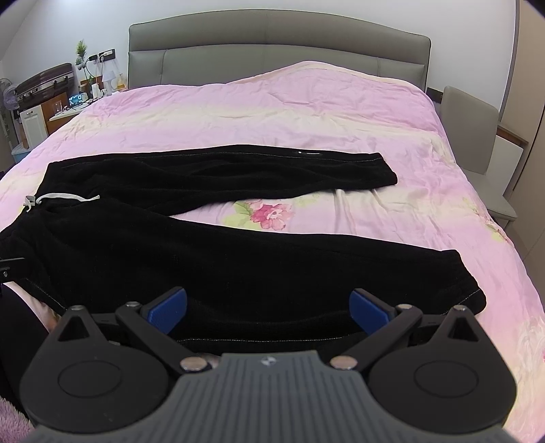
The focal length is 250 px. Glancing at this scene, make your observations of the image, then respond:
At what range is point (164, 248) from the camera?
1.209 feet

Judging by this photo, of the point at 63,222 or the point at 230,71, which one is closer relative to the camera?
the point at 63,222

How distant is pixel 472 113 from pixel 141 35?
6.763ft

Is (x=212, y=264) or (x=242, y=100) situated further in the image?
(x=242, y=100)

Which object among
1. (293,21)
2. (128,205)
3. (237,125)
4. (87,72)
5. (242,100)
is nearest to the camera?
(128,205)

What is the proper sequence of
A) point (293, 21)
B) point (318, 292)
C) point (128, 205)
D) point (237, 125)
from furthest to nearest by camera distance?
point (293, 21)
point (237, 125)
point (128, 205)
point (318, 292)

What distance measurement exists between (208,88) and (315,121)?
22.70 inches

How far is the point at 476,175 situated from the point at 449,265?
3.790ft

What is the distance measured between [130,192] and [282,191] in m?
0.319

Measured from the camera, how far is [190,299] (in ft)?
1.064

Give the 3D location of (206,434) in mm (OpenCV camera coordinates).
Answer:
(-11, 37, 35)

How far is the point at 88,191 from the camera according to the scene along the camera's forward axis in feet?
1.569

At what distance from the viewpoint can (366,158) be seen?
62.4 cm

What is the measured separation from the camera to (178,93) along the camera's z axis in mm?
1007

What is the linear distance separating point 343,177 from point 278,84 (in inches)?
28.88

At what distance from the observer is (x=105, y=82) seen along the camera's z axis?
1439 mm

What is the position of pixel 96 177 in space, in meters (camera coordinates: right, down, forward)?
(-0.422, -0.130, 0.512)

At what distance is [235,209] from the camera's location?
0.477m

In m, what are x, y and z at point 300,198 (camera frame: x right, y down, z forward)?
(0.063, -0.064, 0.513)

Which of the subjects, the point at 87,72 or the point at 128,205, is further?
the point at 87,72

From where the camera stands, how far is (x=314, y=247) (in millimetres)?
396

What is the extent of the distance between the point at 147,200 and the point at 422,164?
2.460ft

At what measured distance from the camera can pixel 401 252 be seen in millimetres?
394
